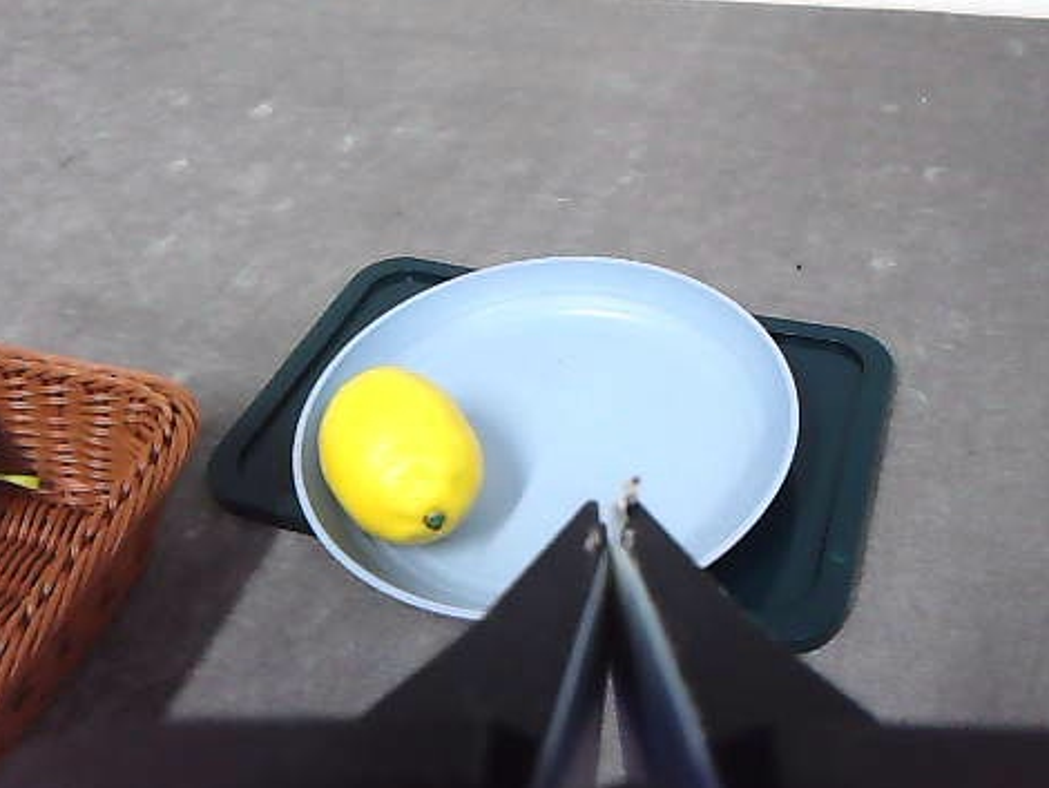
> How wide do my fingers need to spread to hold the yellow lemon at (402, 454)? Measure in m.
Probably around 0.067 meters.
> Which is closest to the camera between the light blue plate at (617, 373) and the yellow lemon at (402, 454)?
The yellow lemon is closer.
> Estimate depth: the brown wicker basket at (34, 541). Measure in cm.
The brown wicker basket at (34, 541) sits about 40.3 centimeters away.
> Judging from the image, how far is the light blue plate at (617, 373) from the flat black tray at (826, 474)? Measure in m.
I get 0.100 meters.
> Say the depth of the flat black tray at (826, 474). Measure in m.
Its depth is about 0.400 meters.
